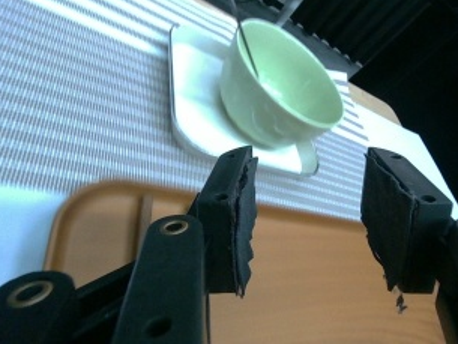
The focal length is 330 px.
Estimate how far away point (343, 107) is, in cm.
30.5
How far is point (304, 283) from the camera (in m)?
0.245
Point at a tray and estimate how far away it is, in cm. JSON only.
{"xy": [207, 135], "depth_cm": 27.0}
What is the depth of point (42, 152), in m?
0.182
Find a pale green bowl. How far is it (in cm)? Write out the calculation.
Position in the image: (284, 107)
Edge pixels: (230, 45), (319, 135)
Size in pixels = sqrt((319 - 230)^2 + (135 - 45)^2) = 127 px
True size: about 10.0 cm
Distance = focal length * true size / size in pixels = 330 * 10.0 / 127 = 26.0 cm
